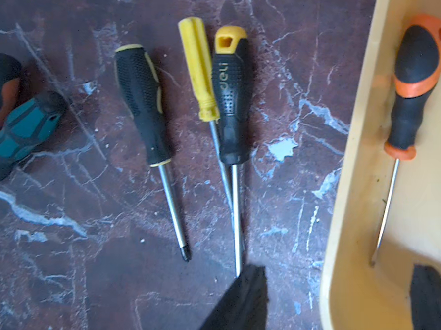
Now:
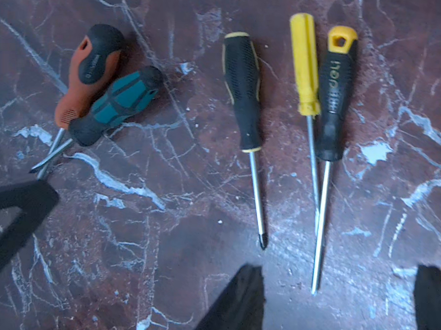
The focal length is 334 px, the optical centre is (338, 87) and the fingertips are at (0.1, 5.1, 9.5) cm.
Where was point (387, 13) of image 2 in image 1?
[276, 7]
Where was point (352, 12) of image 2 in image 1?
[243, 10]
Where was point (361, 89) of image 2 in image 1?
[262, 87]
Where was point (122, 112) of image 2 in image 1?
[24, 142]
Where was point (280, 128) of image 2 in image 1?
[189, 137]
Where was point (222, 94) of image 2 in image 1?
[126, 110]
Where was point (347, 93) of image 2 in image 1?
[243, 93]
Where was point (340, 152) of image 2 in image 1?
[245, 154]
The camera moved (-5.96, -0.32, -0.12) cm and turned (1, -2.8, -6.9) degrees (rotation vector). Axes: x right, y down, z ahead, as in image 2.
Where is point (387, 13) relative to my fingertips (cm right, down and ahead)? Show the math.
Match in image 1: (276, 7)
Lens distortion: small
With the camera's turn undone = (276, 7) rotated by (-1, 2.8, 6.9) degrees = (302, 8)
Parallax in x = 302 - 387 = -85 px
Pixels from centre = 302 - 338 = -36 px
Depth = (focal length · move right - pixels from centre · move ahead) / parallax = (334 · (-5.96) - (-36) · (-0.12)) / (-85) = (-1990.64 - 4.32) / (-85) = -1994.96 / (-85) = 23.5 cm
Right of the camera ≈ 3.4 cm
Down from the camera ≈ -4.9 cm
Offset = (right, down, depth) - fingertips = (3.4, -4.9, 23.5) - (0.1, 5.1, 9.5) = (3.3, -10.0, 14.0) cm
Between the fingers? no
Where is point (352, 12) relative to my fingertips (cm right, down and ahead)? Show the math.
Match in image 1: (243, 10)
Lens distortion: small
With the camera's turn undone = (243, 10) rotated by (-1, 2.8, 6.9) degrees = (270, 7)
Parallax in x = 270 - 352 = -82 px
Pixels from centre = 270 - 338 = -68 px
Depth = (focal length · move right - pixels from centre · move ahead) / parallax = (334 · (-5.96) - (-68) · (-0.12)) / (-82) = (-1990.64 - 8.16) / (-82) = -1998.8 / (-82) = 24.4 cm
Right of the camera ≈ 1.1 cm
Down from the camera ≈ -5.1 cm
Offset = (right, down, depth) - fingertips = (1.1, -5.1, 24.4) - (0.1, 5.1, 9.5) = (1.0, -10.2, 14.9) cm
Between the fingers? no
